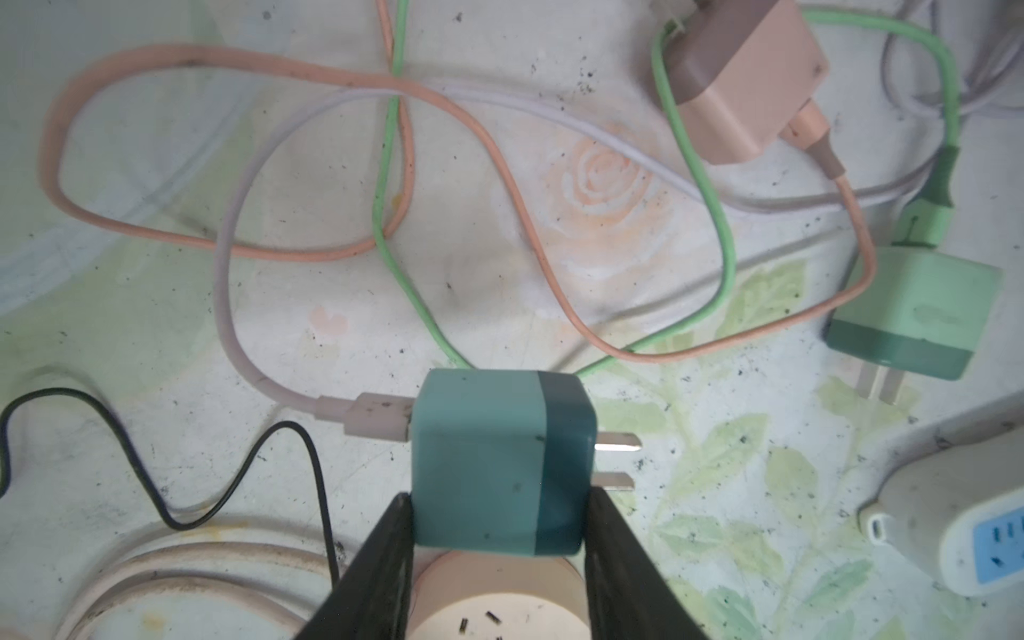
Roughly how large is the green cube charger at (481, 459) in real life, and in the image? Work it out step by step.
Real size ≈ 4.3 cm
Edges: (412, 455), (592, 467)
Apparent size = √((592 − 412)² + (467 − 455)²) = 180 px
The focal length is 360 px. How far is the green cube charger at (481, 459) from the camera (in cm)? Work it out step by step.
Depth = focal length × real size / apparent size = 360 × 4.3 / 180 = 8.6 cm
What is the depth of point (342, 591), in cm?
6.4
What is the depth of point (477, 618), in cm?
15.9
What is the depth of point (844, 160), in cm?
15.3
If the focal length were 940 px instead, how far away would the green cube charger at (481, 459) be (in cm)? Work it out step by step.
Depth = focal length × real size / apparent size = 940 × 4.3 / 180 = 22.5 cm
